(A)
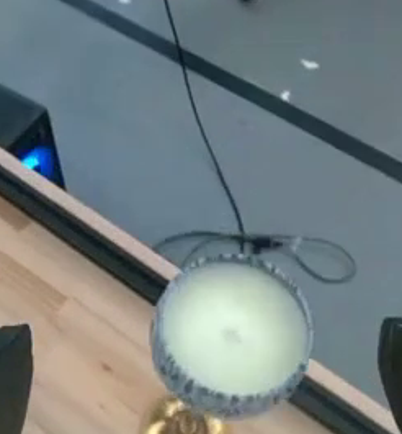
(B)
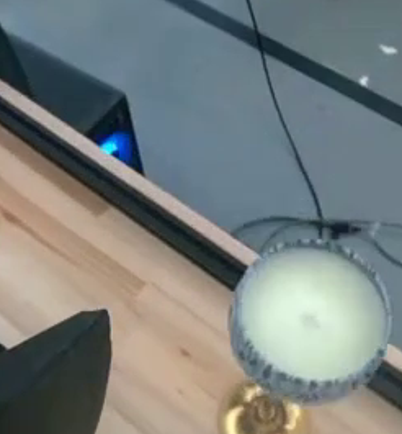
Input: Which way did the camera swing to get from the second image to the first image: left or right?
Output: Right.
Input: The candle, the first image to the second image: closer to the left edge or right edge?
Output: Right edge.
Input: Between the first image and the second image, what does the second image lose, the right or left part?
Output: Right.
